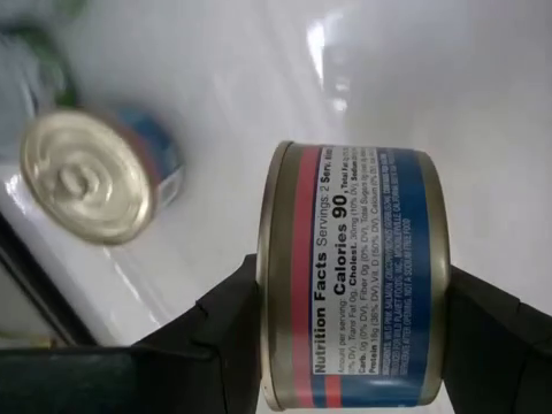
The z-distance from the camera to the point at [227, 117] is 227 mm.
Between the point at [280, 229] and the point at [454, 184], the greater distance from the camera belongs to the point at [454, 184].
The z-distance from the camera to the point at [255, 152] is 232 mm.
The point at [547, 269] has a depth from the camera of 212 mm.
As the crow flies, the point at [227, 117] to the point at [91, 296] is 213 mm.
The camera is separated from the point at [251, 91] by 216 mm.
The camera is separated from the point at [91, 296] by 334 mm.
